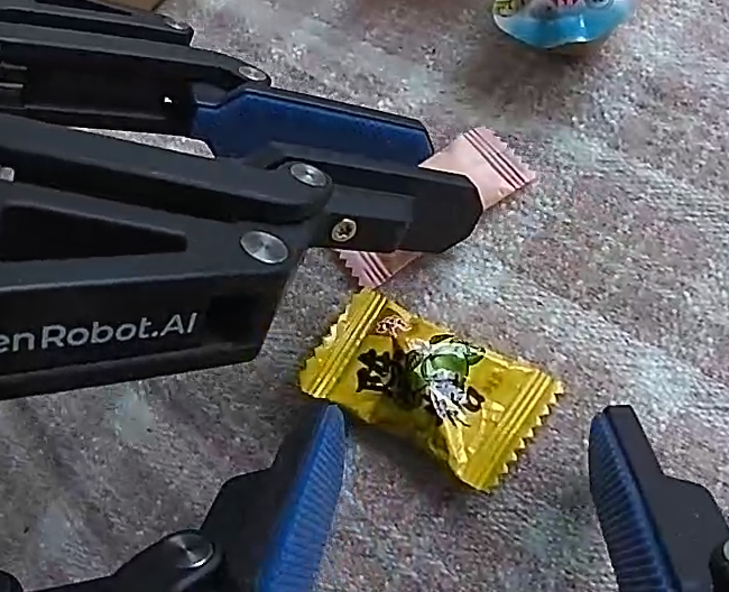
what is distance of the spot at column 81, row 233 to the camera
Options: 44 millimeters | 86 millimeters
86 millimeters
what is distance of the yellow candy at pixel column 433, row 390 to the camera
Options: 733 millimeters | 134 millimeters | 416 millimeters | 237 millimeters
134 millimeters
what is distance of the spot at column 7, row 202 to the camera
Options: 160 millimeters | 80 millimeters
80 millimeters
